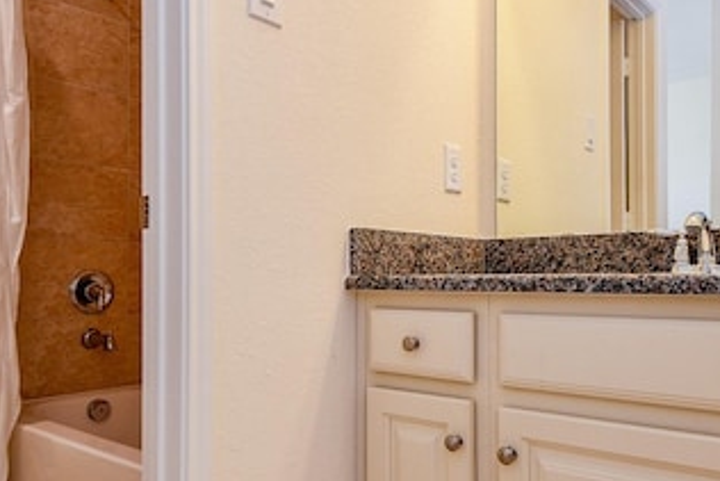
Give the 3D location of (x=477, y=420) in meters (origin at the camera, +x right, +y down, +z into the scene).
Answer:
(0.21, 0.33, 1.17)

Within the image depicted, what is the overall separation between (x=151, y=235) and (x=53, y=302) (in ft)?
4.96

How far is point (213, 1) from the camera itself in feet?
3.67

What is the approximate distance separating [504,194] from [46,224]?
5.49 ft

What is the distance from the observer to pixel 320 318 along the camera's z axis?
129 cm

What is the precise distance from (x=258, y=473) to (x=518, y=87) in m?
1.18

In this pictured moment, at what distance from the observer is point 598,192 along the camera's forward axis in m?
1.61

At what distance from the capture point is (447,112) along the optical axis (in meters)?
1.64

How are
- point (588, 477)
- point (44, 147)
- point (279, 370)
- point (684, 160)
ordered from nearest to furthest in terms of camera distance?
point (588, 477) < point (279, 370) < point (684, 160) < point (44, 147)

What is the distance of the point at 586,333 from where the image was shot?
1.03m

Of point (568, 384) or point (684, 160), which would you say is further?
point (684, 160)

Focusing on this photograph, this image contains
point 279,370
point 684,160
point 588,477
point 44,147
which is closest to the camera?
point 588,477

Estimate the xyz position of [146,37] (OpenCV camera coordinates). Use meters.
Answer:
(-0.36, -0.34, 1.13)

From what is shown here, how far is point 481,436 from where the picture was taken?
1158 millimetres

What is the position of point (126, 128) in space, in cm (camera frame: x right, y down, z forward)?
(-94, -45, 267)

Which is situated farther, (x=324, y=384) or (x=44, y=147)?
(x=44, y=147)

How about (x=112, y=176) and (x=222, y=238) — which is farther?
(x=112, y=176)

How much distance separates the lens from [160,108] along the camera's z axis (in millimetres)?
1105

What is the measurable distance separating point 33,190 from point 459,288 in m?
1.83

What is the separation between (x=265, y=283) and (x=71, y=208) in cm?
160

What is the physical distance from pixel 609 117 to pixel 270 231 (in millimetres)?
960

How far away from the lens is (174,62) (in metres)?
1.09

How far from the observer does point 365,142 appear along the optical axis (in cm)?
140
